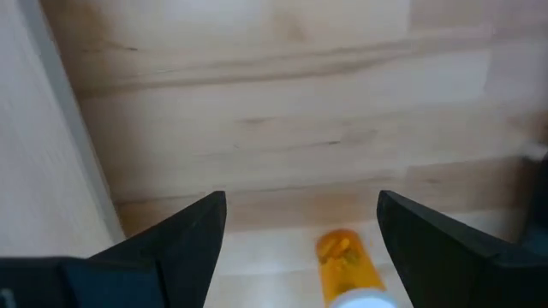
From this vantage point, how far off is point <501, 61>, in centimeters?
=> approximately 18.4 cm
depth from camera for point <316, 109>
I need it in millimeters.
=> approximately 189 mm
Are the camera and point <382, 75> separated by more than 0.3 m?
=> no
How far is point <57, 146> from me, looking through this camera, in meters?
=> approximately 0.148 m
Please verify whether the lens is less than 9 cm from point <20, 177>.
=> no
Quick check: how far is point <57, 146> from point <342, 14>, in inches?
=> approximately 7.0 in
